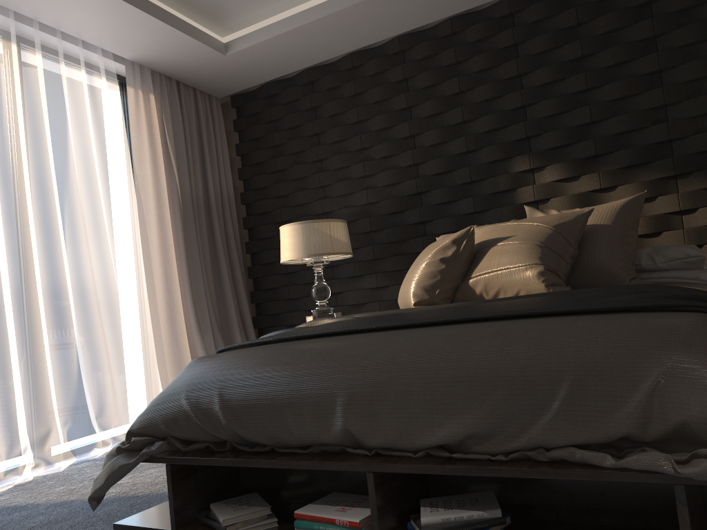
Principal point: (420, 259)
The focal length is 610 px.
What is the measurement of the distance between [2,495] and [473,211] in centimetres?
289

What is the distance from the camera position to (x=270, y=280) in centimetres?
471

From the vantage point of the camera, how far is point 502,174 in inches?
152

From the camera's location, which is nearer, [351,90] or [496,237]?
[496,237]

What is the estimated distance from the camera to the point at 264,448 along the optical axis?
1890 millimetres

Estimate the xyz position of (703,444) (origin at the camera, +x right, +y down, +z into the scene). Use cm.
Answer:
(61, 40, 131)

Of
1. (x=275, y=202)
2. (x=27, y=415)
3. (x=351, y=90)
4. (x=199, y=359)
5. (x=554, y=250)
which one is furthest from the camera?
(x=275, y=202)

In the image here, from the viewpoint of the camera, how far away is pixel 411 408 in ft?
5.31

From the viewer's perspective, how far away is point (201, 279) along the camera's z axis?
172 inches

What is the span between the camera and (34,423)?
3172 mm

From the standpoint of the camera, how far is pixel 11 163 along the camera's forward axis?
3196 mm

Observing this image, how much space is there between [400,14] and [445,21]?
1.03ft

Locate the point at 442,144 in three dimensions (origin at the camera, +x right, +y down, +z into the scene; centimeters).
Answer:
(15, -76, 405)

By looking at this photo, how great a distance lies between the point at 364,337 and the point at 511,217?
6.77 ft

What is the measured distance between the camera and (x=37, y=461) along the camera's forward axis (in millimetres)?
3180

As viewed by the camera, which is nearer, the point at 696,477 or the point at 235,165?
the point at 696,477

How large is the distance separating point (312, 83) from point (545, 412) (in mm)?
3724

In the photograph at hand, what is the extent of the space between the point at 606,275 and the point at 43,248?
301cm

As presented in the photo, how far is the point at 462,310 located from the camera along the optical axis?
2050 millimetres

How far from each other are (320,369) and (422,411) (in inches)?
15.2

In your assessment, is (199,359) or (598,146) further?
(598,146)

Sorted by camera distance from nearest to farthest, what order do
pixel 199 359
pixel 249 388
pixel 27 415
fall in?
pixel 249 388
pixel 199 359
pixel 27 415

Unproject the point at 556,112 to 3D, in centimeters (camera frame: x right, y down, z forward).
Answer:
(82, -88, 364)
